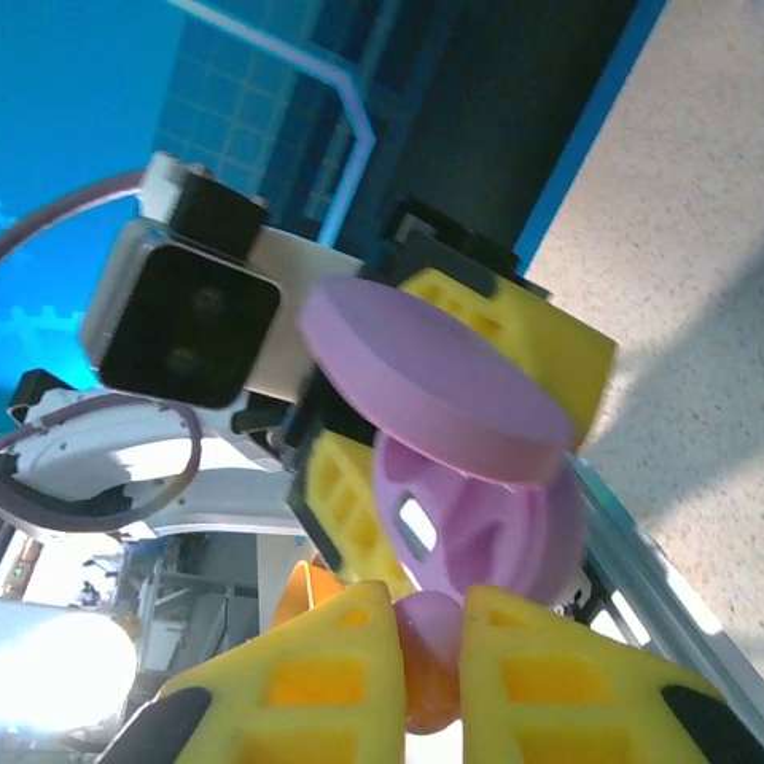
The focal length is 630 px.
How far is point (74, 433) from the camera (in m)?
0.387
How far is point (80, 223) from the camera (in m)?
0.636
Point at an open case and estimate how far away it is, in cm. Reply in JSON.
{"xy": [494, 510], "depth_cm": 11.1}
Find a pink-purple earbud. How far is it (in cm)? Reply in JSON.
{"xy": [425, 624], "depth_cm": 8.6}
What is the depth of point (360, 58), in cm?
62.6
